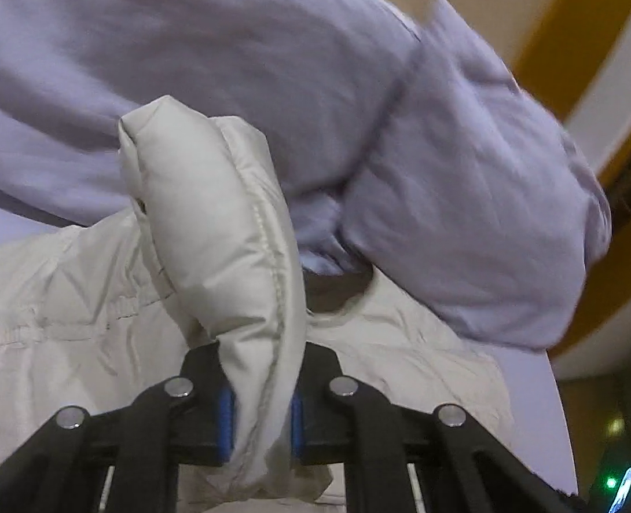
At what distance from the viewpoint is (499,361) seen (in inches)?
21.43

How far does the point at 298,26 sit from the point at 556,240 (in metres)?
0.45

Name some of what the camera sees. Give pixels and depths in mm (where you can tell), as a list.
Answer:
- jacket [30,317]
- cream sleeve [227,224]: 92 mm
- lilac pillows [146,45]: 243 mm

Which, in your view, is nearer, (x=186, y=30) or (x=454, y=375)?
(x=186, y=30)

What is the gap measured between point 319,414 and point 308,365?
1.8 cm

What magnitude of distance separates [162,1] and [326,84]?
170mm

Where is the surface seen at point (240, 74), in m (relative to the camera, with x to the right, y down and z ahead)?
(-0.062, -0.158, 0.280)

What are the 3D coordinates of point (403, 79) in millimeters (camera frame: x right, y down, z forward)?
(104, -193, 357)

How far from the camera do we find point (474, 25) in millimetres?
368

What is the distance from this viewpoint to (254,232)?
3.78 inches

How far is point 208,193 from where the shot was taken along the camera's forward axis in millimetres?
93

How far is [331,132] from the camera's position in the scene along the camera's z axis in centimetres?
35.8

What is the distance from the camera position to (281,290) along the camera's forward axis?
3.76 inches

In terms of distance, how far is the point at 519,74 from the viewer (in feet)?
1.36

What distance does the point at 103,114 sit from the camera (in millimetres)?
269

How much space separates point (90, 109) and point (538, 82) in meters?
0.59

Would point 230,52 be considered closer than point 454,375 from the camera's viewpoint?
Yes
